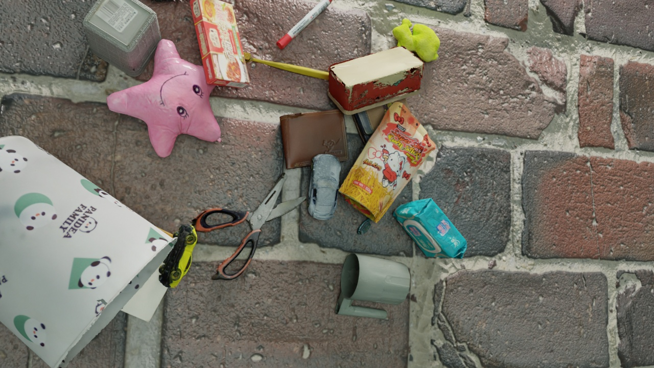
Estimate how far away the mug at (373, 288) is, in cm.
86.4
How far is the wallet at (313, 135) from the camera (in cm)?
86.9
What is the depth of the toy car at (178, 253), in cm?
76.6
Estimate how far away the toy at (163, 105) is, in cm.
78.1
